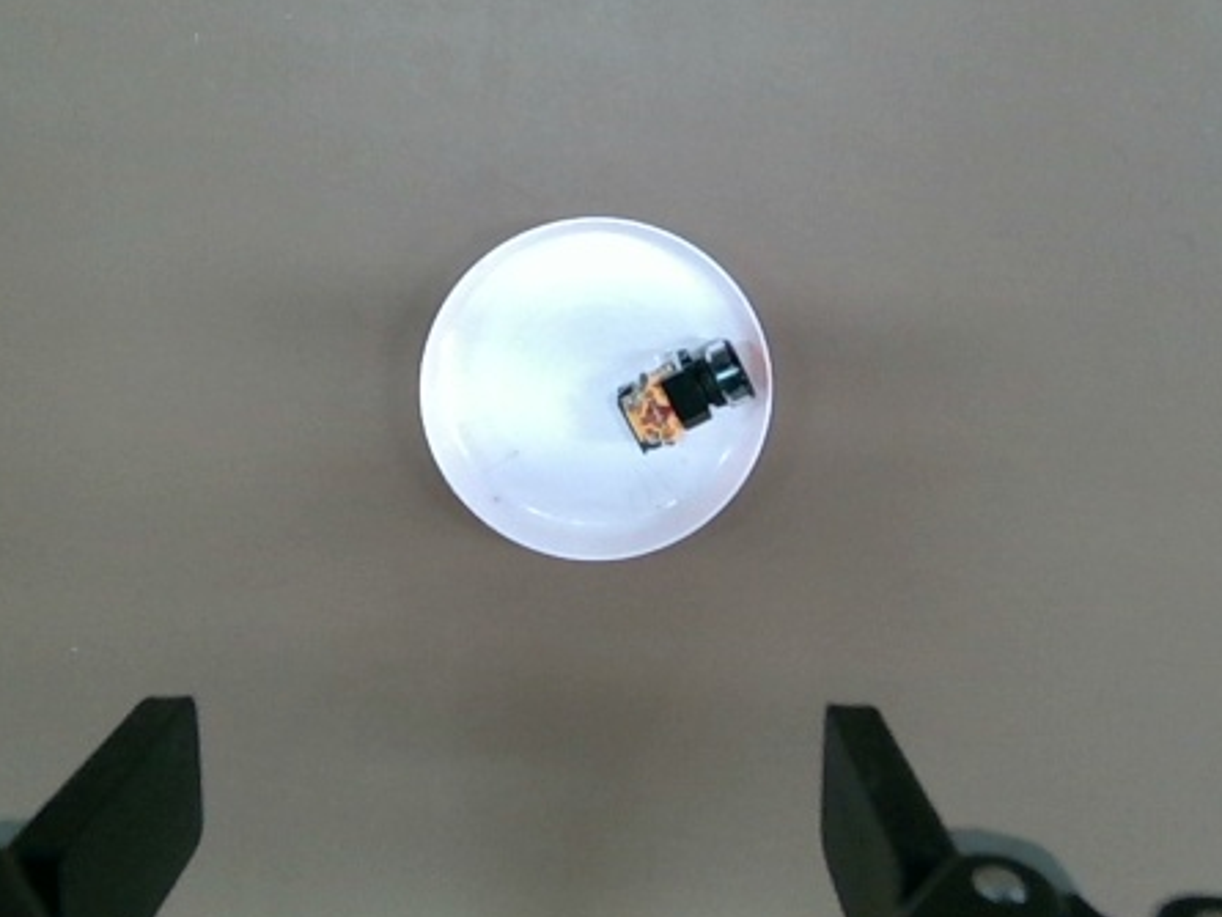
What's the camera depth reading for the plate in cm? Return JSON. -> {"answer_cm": 56.5}
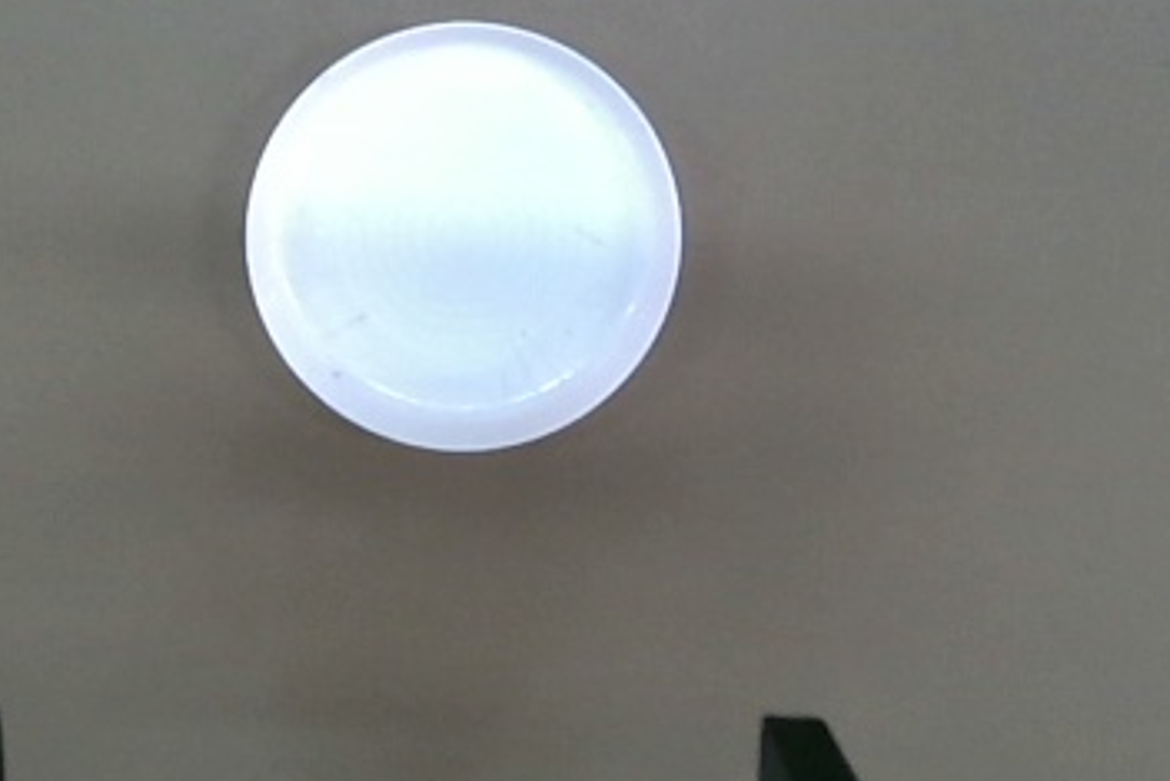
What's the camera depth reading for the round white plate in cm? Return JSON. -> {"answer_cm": 56.0}
